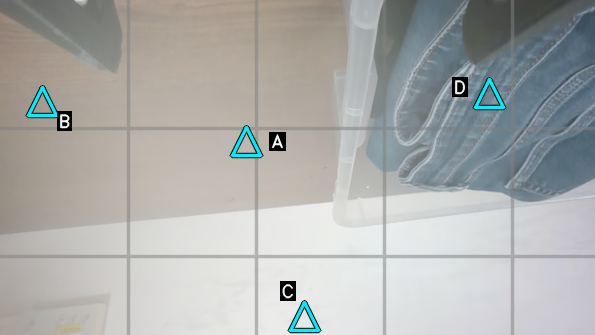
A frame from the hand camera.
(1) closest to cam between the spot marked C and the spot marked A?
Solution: The spot marked A.
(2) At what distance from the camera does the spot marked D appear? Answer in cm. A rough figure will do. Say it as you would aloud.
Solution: Twenty-two centimetres.
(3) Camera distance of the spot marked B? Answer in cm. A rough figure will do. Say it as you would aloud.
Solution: Thirty-four centimetres.
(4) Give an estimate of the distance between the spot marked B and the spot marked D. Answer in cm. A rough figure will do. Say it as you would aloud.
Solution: Forty-one centimetres.
